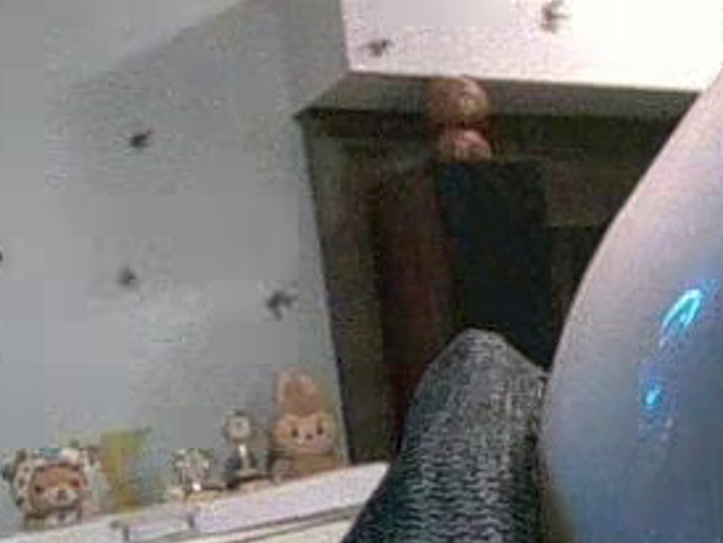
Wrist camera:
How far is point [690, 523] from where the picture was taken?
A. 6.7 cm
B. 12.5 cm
A.
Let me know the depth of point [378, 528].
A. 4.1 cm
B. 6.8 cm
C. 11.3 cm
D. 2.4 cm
B.
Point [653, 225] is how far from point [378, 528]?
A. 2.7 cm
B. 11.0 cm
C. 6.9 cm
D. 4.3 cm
A.
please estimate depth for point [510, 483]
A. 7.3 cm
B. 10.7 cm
A.
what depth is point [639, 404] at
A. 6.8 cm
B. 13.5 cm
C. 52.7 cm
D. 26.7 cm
A.
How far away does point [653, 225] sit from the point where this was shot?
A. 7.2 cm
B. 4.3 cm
A.
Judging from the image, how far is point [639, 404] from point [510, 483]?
1.1 cm
